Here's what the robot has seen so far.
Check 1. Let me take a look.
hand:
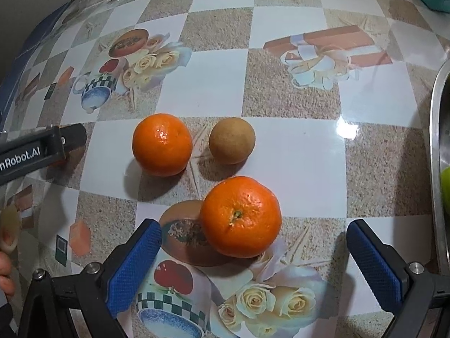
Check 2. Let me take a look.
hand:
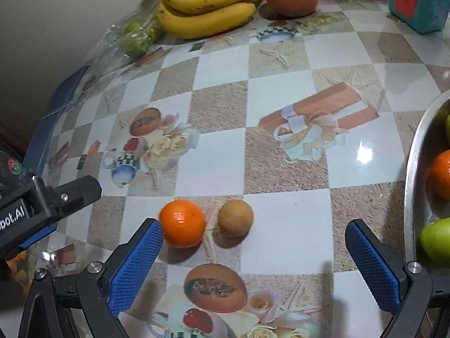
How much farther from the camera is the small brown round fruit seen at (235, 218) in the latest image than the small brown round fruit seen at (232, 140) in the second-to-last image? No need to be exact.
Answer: 0.03 m.
